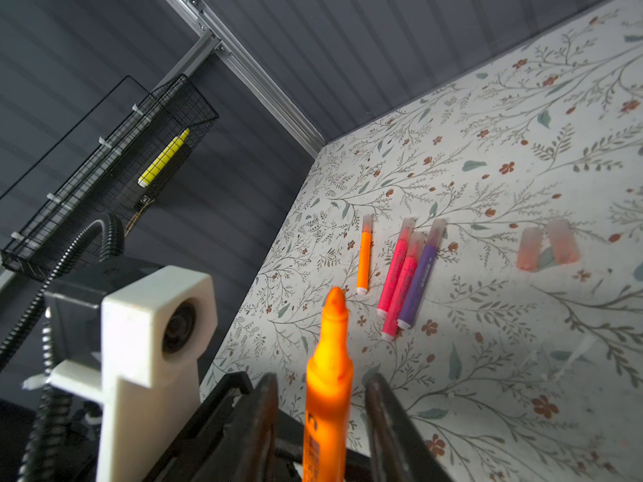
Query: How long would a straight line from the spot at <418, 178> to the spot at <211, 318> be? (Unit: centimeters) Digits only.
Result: 38.5
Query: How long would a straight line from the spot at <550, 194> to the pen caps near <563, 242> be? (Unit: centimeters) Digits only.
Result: 5.9
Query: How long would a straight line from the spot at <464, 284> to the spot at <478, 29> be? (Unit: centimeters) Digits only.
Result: 43.6
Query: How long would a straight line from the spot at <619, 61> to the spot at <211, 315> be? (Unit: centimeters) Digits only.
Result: 45.9
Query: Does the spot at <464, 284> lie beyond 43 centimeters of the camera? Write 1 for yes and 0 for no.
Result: 0
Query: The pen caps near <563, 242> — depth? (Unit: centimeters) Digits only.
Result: 23.4
